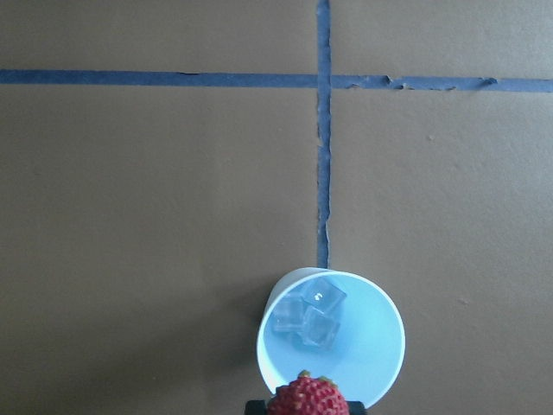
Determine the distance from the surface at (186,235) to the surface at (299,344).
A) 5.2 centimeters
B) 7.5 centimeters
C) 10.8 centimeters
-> C) 10.8 centimeters
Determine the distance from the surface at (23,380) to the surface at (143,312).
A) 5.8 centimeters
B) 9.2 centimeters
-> B) 9.2 centimeters
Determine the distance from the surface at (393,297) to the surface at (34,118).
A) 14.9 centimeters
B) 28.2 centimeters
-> B) 28.2 centimeters
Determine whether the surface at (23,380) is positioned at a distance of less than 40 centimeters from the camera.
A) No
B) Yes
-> B) Yes
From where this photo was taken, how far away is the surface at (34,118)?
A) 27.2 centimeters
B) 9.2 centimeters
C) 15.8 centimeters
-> A) 27.2 centimeters
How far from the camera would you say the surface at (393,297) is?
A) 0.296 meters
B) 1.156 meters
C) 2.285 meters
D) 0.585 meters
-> A) 0.296 meters
